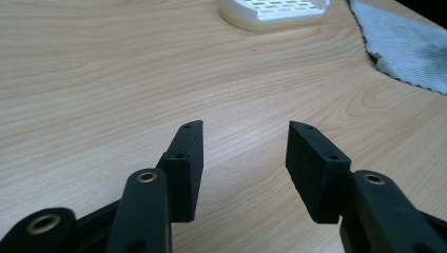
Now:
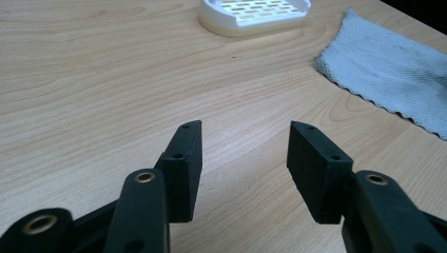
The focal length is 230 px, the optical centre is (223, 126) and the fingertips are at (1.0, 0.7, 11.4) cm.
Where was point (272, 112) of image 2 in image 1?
[292, 104]
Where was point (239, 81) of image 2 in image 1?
[260, 73]
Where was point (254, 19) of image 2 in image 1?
[274, 14]
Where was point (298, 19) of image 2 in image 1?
[316, 16]
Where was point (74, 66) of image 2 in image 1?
[103, 51]
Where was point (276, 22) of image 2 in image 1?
[295, 18]
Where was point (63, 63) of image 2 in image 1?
[94, 48]
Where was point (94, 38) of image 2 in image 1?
[121, 25]
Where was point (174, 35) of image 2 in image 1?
[196, 26]
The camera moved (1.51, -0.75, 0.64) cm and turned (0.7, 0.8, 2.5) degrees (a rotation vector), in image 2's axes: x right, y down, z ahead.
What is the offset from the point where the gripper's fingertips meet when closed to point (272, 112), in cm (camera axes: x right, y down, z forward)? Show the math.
In image 1: (292, 104)
Lens distortion: small, but there's too little parallax to triangulate reliably
Depth by eye ≈ 19.9 cm
Right of the camera = (x - centre x) * depth / focal length = (272 - 223) * 19.9 / 230 = 4.2 cm
Down from the camera = (y - centre y) * depth / focal length = (112 - 126) * 19.9 / 230 = -1.2 cm
Offset = (right, down, depth) - fingertips = (4.2, -1.2, 19.9) - (1.0, 0.7, 11.4) = (3.2, -1.9, 8.5) cm
Between the fingers? no
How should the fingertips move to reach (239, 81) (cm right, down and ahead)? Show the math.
In image 1: (260, 73)
Lens distortion: small
Corrected for the turn = (260, 73) rotated by (-0.7, -0.8, -2.5) degrees = (254, 75)
Disparity in x = 254 - 239 = 15 px
Pixels from centre = 254 - 223 = 31 px
Depth = (focal length * move right - pixels from centre * move ahead) / disparity = (230 * 1.51 - 31 * 0.64) / 15 = (347.3 - 19.84) / 15 = 327.46 / 15 = 21.8 cm
Right of the camera = (x - centre x) * depth / focal length = (239 - 223) * 21.8 / 230 = 1.5 cm
Down from the camera = (y - centre y) * depth / focal length = (81 - 126) * 21.8 / 230 = -4.3 cm
Offset = (right, down, depth) - fingertips = (1.5, -4.3, 21.8) - (1.0, 0.7, 11.4) = (0.5, -5.0, 10.4) cm
Between the fingers? no
